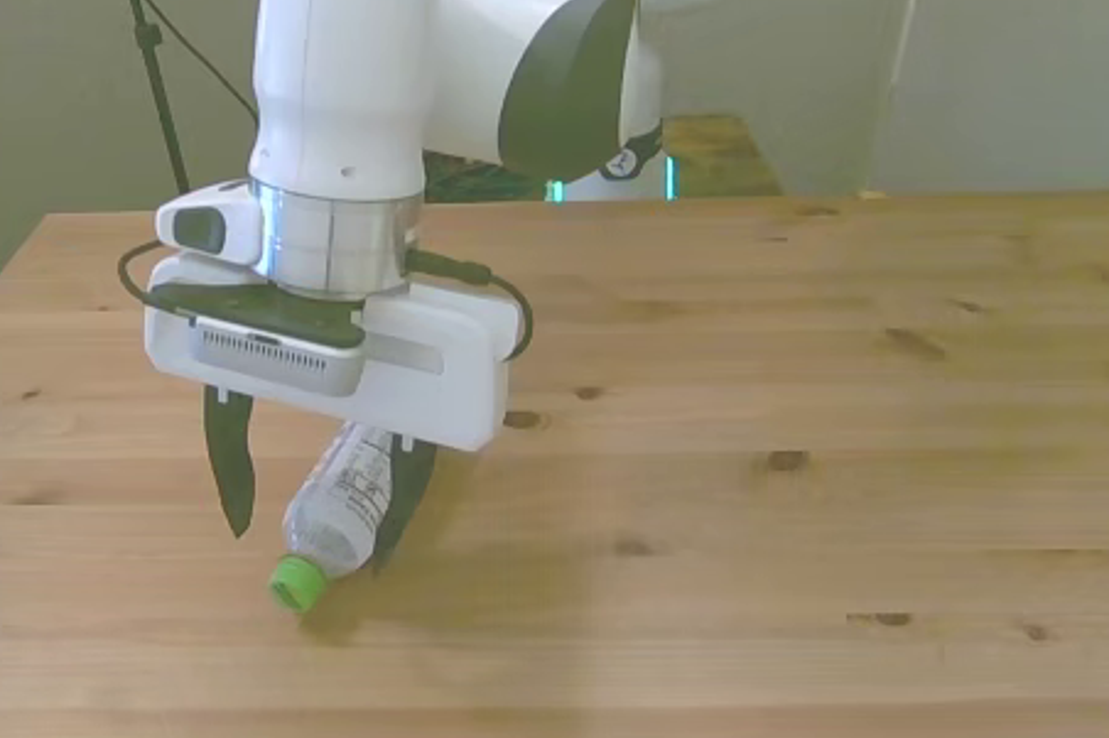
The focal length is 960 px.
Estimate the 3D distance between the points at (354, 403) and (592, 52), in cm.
21.5
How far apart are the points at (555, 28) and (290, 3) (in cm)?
13.5
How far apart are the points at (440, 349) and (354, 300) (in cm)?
5.0
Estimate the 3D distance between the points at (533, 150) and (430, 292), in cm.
9.1
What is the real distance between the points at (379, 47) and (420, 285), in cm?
12.3
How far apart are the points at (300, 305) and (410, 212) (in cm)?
7.2
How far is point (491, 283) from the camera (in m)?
0.47
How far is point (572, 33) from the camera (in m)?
0.47
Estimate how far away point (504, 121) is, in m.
0.49
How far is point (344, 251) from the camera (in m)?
0.45
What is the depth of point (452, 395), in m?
0.48
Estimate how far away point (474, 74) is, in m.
0.48
